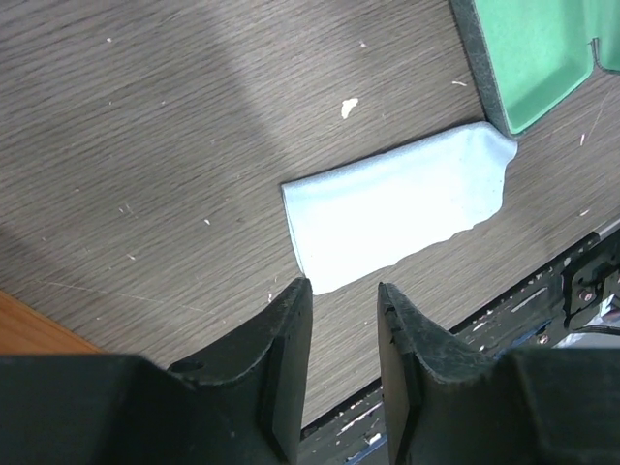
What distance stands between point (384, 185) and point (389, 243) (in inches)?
1.56

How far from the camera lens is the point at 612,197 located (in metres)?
0.317

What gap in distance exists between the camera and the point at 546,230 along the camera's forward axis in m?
0.300

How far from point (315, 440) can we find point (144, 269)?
0.187m

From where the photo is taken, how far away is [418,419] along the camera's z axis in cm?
5.8

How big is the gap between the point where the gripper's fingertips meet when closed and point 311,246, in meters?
0.073

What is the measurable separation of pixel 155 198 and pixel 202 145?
0.096 feet

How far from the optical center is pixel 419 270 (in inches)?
10.36

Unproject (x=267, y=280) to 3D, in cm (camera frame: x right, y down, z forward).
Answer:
(-2.1, 2.5, 22.1)

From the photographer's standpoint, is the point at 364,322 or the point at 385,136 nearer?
the point at 385,136

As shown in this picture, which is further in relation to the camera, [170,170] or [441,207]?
[441,207]

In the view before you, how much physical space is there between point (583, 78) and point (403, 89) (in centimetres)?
11.4

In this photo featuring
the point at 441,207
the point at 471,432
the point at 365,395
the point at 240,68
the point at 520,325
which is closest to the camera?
the point at 471,432

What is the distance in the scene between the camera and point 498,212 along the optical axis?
0.881ft

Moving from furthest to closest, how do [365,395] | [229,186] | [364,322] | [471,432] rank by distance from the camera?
[365,395], [364,322], [229,186], [471,432]

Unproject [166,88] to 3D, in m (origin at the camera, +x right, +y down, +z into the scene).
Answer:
(-0.054, -0.054, 0.163)

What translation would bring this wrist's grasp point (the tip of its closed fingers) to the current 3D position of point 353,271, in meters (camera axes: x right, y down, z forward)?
(0.013, 0.004, 0.091)

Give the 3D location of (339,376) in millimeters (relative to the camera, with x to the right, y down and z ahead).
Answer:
(20, 97, 279)

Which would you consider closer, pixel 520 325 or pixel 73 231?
pixel 73 231

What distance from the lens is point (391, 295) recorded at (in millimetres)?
121

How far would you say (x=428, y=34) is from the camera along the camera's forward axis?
192 millimetres

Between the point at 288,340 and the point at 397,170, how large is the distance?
145 mm

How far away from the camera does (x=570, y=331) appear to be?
377 mm

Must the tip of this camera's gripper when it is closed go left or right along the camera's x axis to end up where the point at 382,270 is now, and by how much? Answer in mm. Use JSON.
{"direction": "right", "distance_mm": 32}

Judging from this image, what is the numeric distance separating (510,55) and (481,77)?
0.024 m

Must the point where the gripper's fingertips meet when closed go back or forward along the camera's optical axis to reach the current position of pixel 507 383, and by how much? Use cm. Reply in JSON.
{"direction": "back", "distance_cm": 11.5}

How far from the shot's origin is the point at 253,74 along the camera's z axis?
0.172 meters
